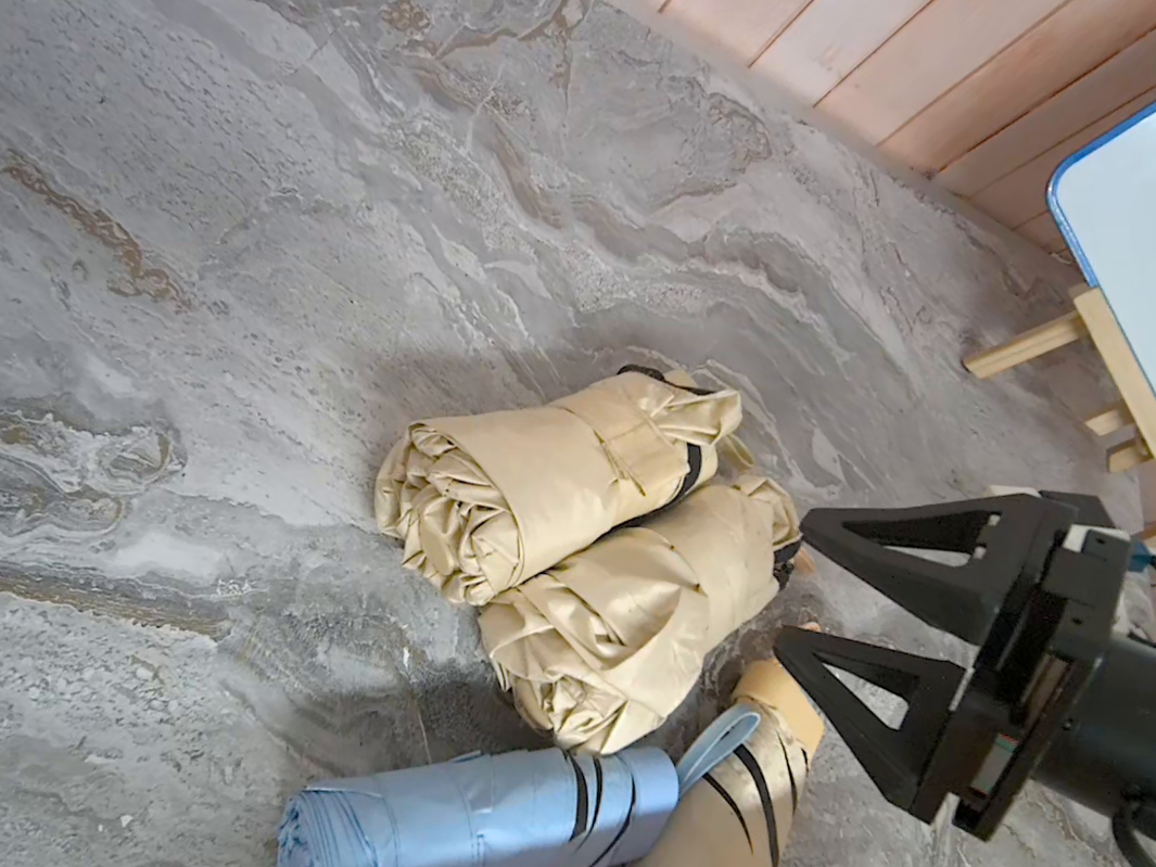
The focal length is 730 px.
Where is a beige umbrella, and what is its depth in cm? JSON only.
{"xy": [498, 491], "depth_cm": 25.7}
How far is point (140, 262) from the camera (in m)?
0.271
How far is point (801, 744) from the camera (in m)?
0.355
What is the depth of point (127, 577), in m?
0.254
